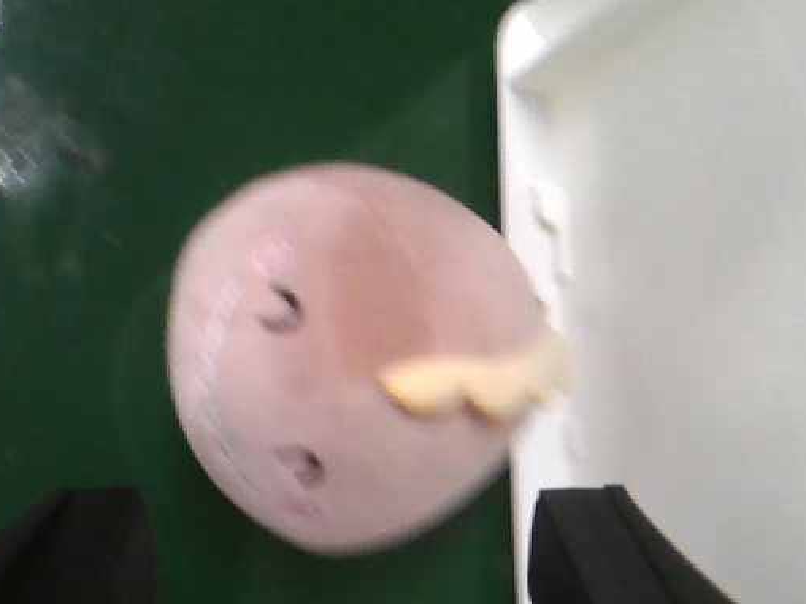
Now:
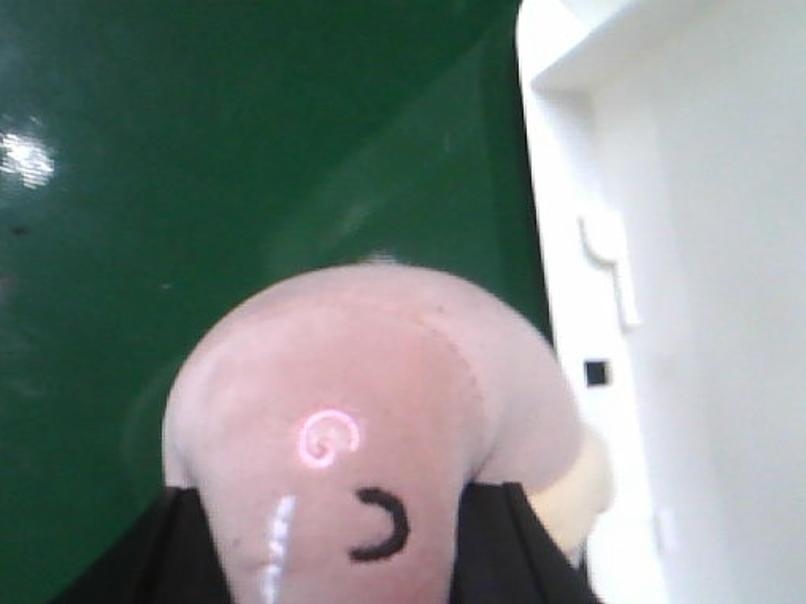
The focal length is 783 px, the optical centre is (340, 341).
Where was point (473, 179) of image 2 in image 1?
[454, 148]
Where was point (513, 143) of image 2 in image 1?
[487, 127]
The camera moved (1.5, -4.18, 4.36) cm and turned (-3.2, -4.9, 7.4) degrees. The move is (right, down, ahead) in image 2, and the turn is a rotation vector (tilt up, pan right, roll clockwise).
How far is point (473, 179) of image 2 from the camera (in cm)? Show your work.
Same point in image 1: (454, 148)
Lens distortion: small
Corrected for the turn = (454, 148) rotated by (3.2, 4.9, -7.4) degrees = (496, 80)
Disparity in y = 80 - 179 = -99 px
Pixels from centre = 80 - 341 = -261 px
Depth = (focal length * move down - pixels from centre * move ahead) / disparity = (783 * (-4.18) - (-261) * 4.36) / (-99) = (-3272.94 - (-1137.96)) / (-99) = -2134.98 / (-99) = 21.6 cm
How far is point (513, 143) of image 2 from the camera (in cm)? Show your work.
Same point in image 1: (487, 127)
Lens distortion: small
Corrected for the turn = (487, 127) rotated by (3.2, 4.9, -7.4) degrees = (528, 52)
Disparity in y = 52 - 143 = -91 px
Pixels from centre = 52 - 341 = -289 px
Depth = (focal length * move down - pixels from centre * move ahead) / disparity = (783 * (-4.18) - (-289) * 4.36) / (-91) = (-3272.94 - (-1260.04)) / (-91) = -2012.9 / (-91) = 22.1 cm
